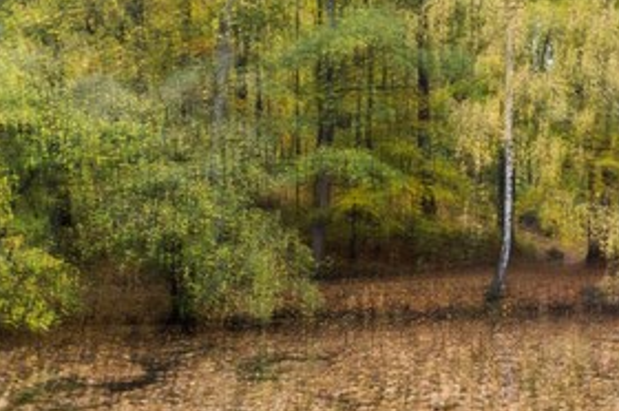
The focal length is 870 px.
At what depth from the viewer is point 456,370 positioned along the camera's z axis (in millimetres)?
14471

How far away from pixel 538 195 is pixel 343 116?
5863 millimetres

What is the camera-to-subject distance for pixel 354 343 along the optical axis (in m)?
17.2

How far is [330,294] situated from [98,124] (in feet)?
24.3

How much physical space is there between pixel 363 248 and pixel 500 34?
8821 millimetres

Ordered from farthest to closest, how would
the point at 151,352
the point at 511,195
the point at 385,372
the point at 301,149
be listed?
1. the point at 301,149
2. the point at 511,195
3. the point at 151,352
4. the point at 385,372

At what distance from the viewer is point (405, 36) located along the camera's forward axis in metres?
21.8

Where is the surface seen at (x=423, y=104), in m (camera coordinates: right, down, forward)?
(3.20, -2.82, 24.17)

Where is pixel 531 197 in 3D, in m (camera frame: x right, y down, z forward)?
(5.42, -0.20, 20.71)

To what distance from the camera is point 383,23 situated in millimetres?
21640

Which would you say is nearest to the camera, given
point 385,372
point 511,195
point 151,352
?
point 385,372

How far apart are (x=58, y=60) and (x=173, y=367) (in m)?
7.31

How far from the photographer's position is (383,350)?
647 inches

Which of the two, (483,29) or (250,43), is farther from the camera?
(250,43)

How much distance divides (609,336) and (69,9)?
14944 mm

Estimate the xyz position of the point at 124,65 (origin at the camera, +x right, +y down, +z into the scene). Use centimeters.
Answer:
(-433, -335, 2175)

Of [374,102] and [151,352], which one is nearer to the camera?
[151,352]

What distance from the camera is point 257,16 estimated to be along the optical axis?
22.9 metres

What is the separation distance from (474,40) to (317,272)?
792 cm

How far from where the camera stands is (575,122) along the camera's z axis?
62.9 feet

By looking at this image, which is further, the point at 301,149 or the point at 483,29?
the point at 301,149

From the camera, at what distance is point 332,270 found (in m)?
24.8

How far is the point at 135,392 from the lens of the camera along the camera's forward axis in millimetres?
13750
